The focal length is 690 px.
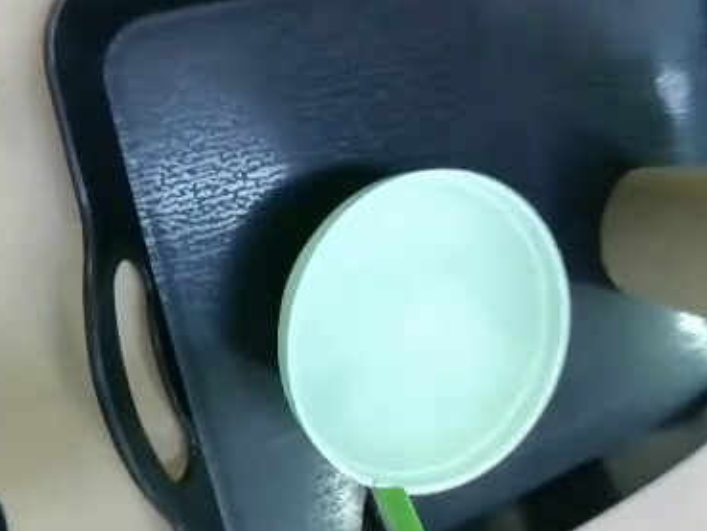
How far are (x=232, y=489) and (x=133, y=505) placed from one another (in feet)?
0.14

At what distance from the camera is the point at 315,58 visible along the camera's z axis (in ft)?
0.88

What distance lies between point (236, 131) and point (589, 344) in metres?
0.21

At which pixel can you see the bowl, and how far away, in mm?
[428, 323], 243 mm

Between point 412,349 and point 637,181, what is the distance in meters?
0.17

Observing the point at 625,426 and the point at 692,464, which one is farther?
the point at 692,464

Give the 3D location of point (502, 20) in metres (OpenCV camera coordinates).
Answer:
(0.072, -0.113, 0.306)

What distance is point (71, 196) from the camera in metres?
0.23

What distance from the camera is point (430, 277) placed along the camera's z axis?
0.24 metres

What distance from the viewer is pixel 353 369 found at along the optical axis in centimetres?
23.2

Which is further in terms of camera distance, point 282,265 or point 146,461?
point 282,265

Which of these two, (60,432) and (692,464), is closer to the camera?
(60,432)

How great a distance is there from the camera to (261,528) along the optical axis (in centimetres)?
27.8

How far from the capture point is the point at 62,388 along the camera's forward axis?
23.9cm

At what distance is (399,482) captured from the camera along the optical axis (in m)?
0.24

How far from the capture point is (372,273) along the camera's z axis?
0.23m

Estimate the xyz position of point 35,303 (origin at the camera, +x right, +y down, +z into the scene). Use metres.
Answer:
(-0.114, 0.013, 0.232)

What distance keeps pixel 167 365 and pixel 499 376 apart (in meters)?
0.12
